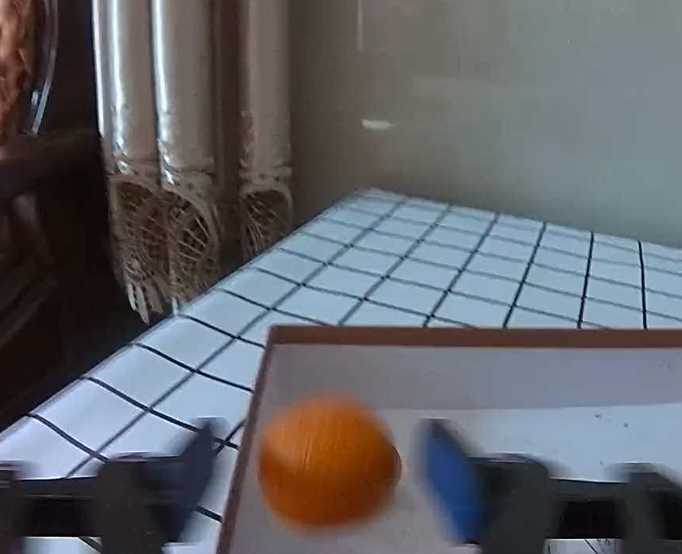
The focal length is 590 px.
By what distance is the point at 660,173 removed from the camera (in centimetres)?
50.9

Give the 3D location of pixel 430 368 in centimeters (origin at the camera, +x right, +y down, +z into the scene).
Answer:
(4.3, 4.3, 27.4)

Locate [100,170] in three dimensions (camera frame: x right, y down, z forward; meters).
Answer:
(-0.279, -0.126, 0.640)

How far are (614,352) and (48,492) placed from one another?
26.5cm

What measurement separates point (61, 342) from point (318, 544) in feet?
1.879

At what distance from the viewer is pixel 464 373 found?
0.275 meters

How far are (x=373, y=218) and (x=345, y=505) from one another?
42.9cm

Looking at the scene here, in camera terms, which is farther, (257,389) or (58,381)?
(58,381)

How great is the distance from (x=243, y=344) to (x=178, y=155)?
0.288m

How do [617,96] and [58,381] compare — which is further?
[58,381]

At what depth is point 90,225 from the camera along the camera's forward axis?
0.655 metres

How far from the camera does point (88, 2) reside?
0.590 meters

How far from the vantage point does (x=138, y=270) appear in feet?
2.069

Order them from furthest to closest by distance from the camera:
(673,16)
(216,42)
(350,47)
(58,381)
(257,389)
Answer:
1. (58,381)
2. (350,47)
3. (216,42)
4. (673,16)
5. (257,389)

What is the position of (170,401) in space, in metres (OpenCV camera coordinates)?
(-0.088, 0.064, 0.290)

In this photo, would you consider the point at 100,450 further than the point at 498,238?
No

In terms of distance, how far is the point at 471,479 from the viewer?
9.6 cm

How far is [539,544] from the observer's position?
7.2cm

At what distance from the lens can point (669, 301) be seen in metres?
0.402

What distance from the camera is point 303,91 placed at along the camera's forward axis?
2.114ft

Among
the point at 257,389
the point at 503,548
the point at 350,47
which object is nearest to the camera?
the point at 503,548

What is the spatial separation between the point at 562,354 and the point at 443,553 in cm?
11.8

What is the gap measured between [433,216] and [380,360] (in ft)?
1.014
